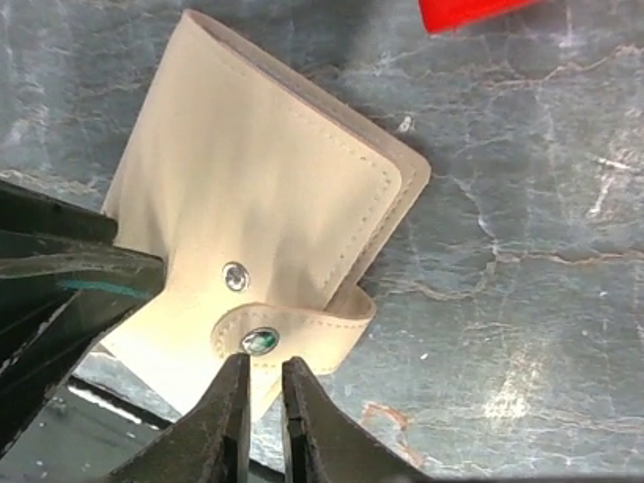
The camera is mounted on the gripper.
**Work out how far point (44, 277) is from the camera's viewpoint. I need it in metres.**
About 0.14 m

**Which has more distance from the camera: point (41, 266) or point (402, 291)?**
Point (402, 291)

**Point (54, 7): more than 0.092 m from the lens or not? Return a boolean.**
True

